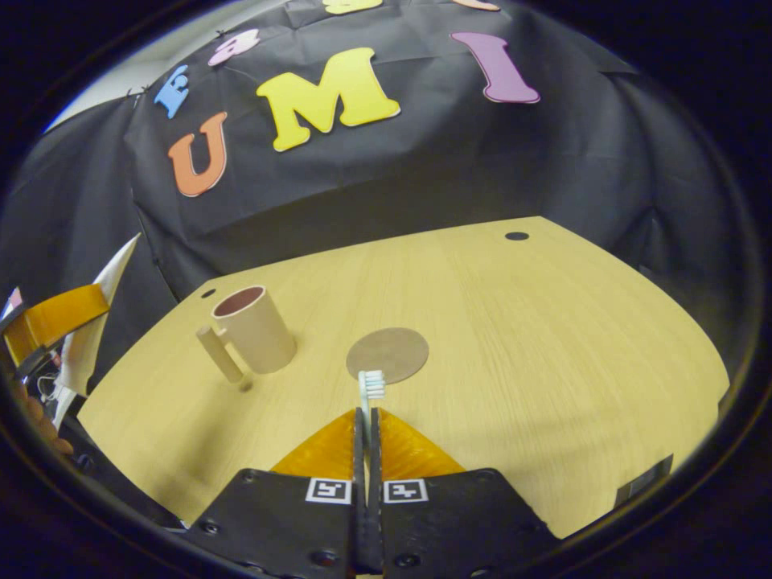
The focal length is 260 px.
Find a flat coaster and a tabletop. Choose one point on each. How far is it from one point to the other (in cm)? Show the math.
Flat coaster: pixel (388, 355), depth ≈ 28.5 cm
Tabletop: pixel (498, 322), depth ≈ 28.2 cm
Difference in the image plane ≈ 13.9 cm
Depth difference = 28.5 - 28.2 = 0.3 cm
Distance = √(difference in the image plane² + depth difference²) = √(13.9² + 0.3²) = 13.9 cm
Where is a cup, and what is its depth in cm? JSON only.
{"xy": [254, 328], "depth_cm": 26.7}
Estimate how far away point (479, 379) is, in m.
0.219
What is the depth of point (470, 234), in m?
0.554
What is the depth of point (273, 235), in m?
0.703
